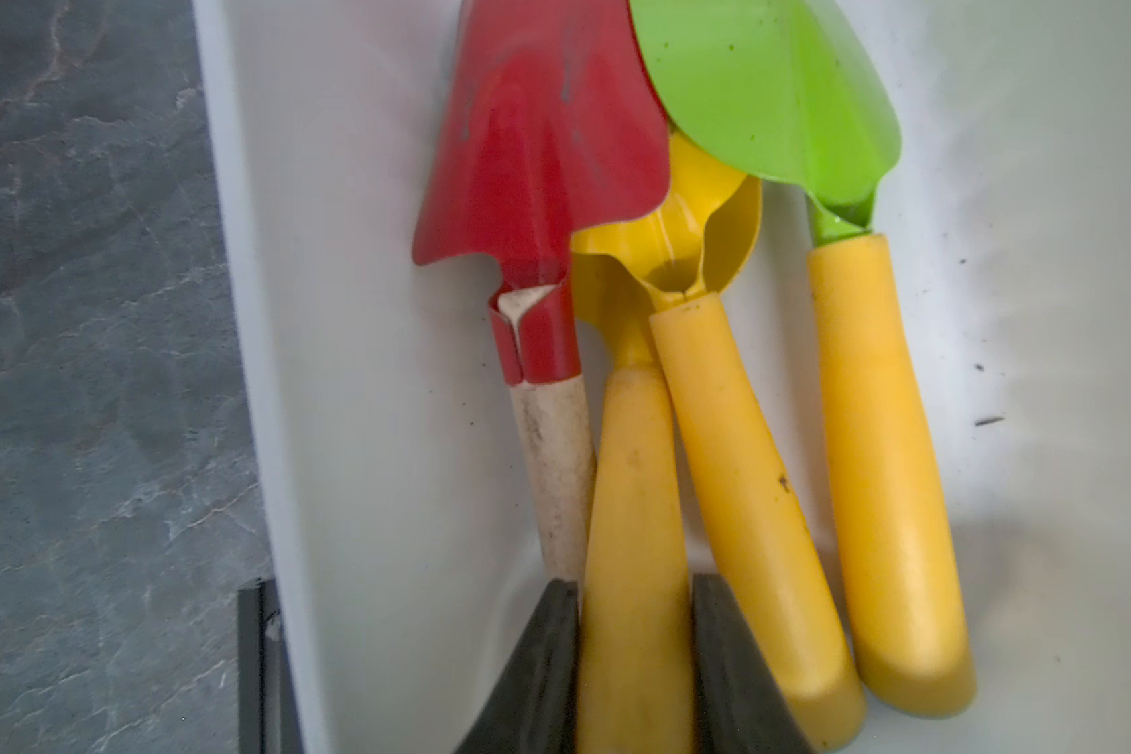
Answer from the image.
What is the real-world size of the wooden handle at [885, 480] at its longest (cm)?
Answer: ~10.3cm
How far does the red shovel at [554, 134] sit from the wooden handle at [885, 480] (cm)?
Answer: ~10.3cm
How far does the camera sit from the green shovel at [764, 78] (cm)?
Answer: ~10.0cm
